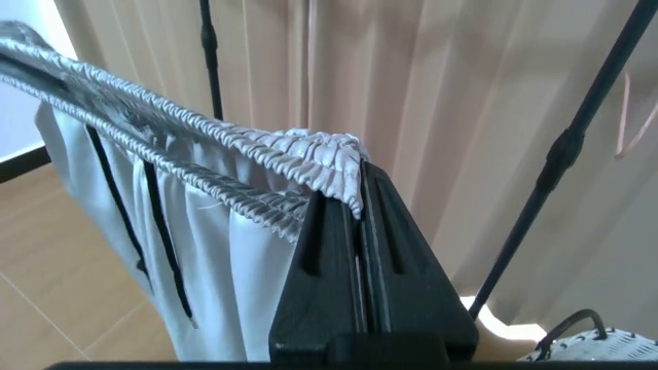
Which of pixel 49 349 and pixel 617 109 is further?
pixel 49 349

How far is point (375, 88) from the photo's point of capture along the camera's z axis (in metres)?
0.874

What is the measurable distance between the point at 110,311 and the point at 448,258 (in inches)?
43.91

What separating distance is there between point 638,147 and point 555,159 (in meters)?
0.384

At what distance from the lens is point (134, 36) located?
1219 mm

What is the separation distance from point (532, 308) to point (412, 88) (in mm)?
775

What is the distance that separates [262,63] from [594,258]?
106.5 cm

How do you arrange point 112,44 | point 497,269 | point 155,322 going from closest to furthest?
point 497,269 → point 155,322 → point 112,44

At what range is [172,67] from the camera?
4.037ft

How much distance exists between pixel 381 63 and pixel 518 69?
306 millimetres

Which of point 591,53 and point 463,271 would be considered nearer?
point 591,53

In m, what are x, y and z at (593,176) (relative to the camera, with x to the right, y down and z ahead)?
(0.593, -0.024, 0.733)

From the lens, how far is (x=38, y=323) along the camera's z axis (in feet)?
3.429

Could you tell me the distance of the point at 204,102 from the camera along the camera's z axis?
4.083 ft

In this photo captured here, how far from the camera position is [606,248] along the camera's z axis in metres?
0.807

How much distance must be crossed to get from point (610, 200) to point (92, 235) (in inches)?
66.90

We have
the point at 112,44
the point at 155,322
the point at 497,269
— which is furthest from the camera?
the point at 112,44

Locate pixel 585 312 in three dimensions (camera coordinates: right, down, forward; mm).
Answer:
(426, 209, 544)

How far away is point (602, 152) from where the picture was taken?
2.295 feet

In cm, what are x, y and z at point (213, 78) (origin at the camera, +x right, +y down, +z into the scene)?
(-30.5, -28.8, 88.0)

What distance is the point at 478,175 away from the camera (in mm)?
863

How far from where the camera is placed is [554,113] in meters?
0.699

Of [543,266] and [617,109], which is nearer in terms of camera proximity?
[617,109]
